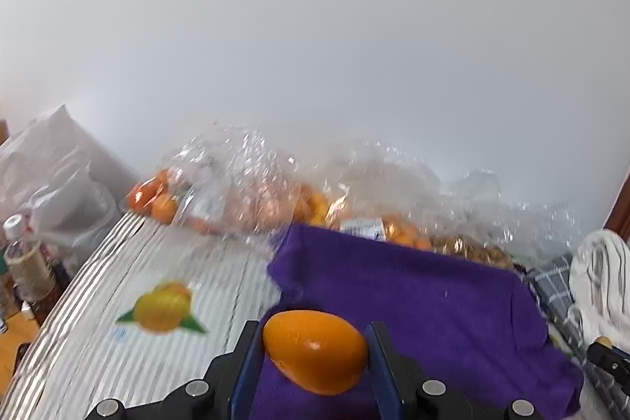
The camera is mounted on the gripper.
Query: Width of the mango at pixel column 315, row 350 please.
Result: Around 4.1 centimeters across.
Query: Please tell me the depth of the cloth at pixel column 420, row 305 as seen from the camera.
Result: That's 33.4 centimeters.
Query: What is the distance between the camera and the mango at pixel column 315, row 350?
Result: Roughly 10.2 centimeters.
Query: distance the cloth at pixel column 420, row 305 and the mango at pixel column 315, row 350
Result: Close to 26.2 centimeters.
